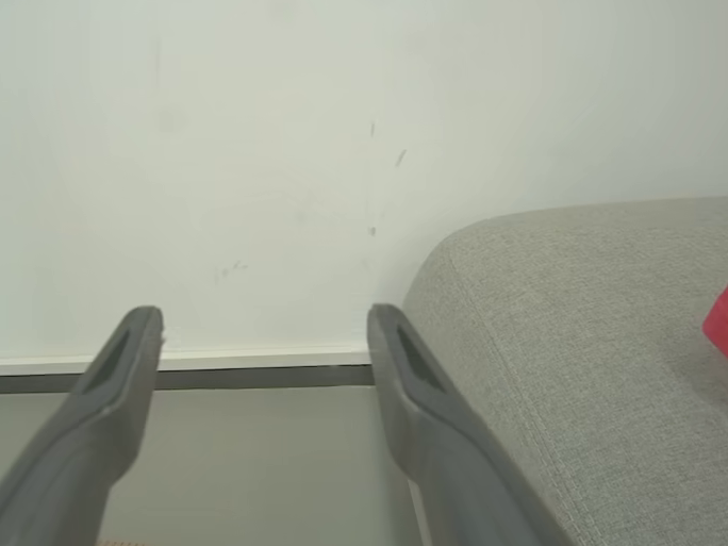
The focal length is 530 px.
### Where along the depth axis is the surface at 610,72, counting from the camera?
Roughly 59.7cm.

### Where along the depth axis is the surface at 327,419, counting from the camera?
Roughly 73.0cm.

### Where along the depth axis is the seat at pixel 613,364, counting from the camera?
Roughly 32.2cm.

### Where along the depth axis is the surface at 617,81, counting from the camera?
Roughly 60.1cm.

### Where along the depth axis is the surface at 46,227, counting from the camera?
Roughly 63.5cm.

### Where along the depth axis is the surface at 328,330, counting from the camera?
Roughly 73.6cm.

